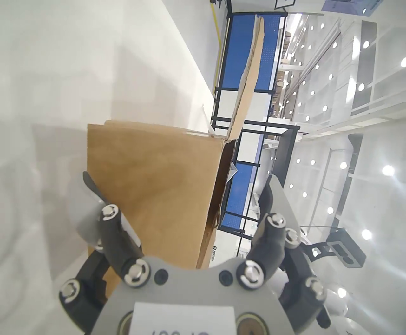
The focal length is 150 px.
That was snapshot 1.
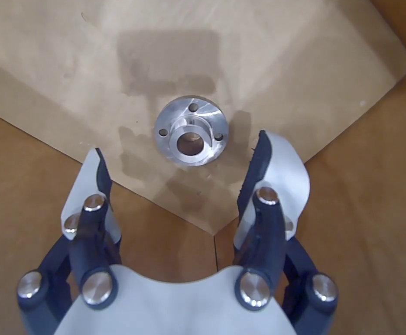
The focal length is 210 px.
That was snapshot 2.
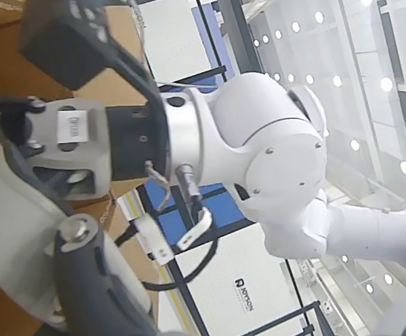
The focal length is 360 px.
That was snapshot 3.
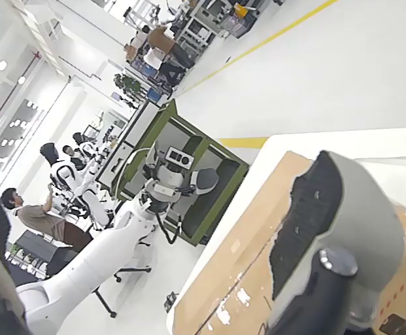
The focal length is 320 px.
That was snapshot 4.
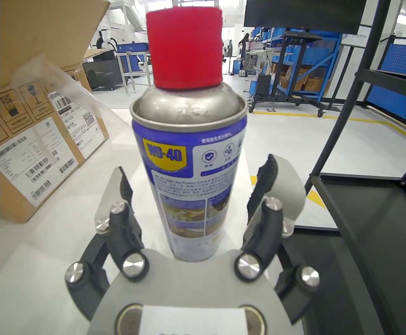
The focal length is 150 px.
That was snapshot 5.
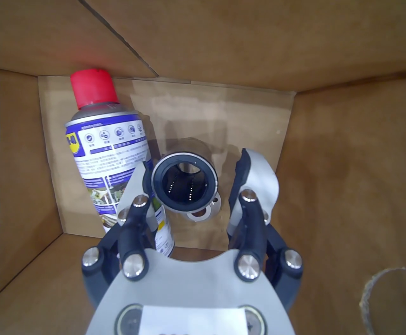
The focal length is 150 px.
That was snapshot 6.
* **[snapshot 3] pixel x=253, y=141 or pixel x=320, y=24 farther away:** pixel x=320, y=24
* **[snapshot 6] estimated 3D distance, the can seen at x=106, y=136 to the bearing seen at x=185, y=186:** 7.6 cm
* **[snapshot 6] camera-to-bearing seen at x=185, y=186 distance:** 14.1 cm
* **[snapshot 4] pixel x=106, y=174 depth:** 210.3 cm
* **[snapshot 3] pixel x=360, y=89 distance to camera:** 618.4 cm
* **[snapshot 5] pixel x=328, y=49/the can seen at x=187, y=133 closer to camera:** the can seen at x=187, y=133
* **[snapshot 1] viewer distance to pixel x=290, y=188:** 659.0 cm
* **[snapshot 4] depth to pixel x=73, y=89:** 663.3 cm
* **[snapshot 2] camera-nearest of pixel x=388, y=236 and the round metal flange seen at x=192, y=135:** pixel x=388, y=236
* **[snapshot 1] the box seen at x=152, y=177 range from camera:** 14.5 cm
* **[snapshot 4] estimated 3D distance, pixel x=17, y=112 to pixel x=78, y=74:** 165.5 cm
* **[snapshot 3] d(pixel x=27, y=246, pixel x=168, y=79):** 300.2 cm
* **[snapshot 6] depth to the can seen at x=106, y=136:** 11.2 cm
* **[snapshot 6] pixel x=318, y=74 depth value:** 9.2 cm
